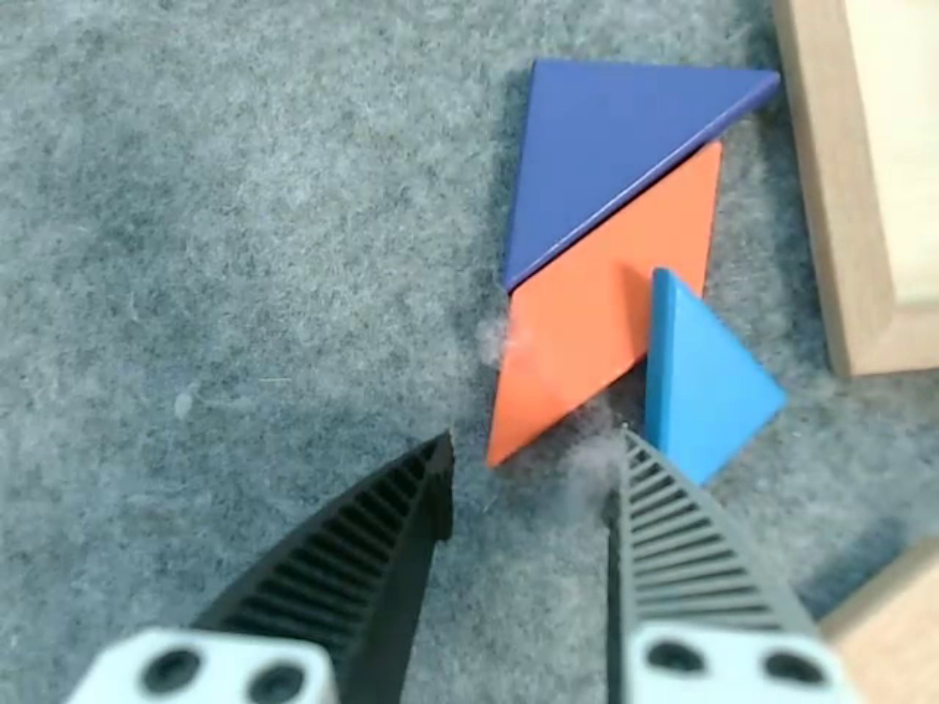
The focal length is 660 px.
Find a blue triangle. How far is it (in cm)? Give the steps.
Location: (611, 125)
Opposite edges: (552, 61), (646, 186)
Apparent span = √((646 - 552)² + (186 - 61)²) = 156 px
Physical span ≈ 3.2 cm
Depth = focal length · physical span / apparent span = 660 · 3.2 / 156 = 13.5 cm
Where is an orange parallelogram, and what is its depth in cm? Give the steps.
Location: (581, 314)
Opposite edges: (565, 253), (643, 356)
Apparent span = √((643 - 565)² + (356 - 253)²) = 129 px
Physical span ≈ 2.4 cm
Depth = focal length · physical span / apparent span = 660 · 2.4 / 129 = 12.3 cm
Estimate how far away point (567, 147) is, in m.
0.129
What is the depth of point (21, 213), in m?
0.161
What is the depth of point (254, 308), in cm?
14.8
